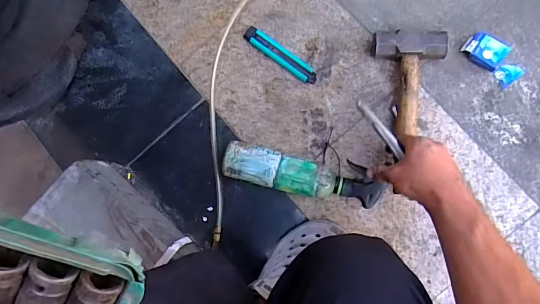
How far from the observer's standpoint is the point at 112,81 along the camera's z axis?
733 millimetres

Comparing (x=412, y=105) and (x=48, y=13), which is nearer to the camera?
(x=412, y=105)

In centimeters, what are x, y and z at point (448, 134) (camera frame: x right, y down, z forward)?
(30.0, -3.0, 64.2)

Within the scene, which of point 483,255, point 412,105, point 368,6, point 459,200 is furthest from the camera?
point 368,6

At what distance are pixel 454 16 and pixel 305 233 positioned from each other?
45.1 cm

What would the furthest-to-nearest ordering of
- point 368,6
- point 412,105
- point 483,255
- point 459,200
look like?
1. point 368,6
2. point 412,105
3. point 459,200
4. point 483,255

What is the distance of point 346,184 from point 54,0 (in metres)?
0.65

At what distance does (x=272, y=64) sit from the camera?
0.69 metres

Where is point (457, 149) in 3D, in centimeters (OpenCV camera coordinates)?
(31.3, -0.4, 63.8)

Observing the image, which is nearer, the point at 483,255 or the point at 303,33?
the point at 483,255

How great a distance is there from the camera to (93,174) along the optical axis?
2.037 ft

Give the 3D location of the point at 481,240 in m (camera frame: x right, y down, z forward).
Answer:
(0.218, 0.091, 0.394)

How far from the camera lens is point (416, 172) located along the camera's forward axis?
1.569ft

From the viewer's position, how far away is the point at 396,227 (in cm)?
64.1

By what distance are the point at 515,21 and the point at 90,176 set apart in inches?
29.43

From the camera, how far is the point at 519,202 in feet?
2.02

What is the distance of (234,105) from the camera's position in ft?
2.29

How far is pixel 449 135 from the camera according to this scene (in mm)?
642

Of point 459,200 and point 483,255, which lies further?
point 459,200

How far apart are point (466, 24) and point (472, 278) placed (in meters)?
0.46

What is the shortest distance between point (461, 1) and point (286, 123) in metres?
0.37

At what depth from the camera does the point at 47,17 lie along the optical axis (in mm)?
714

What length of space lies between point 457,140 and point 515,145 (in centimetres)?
8.9
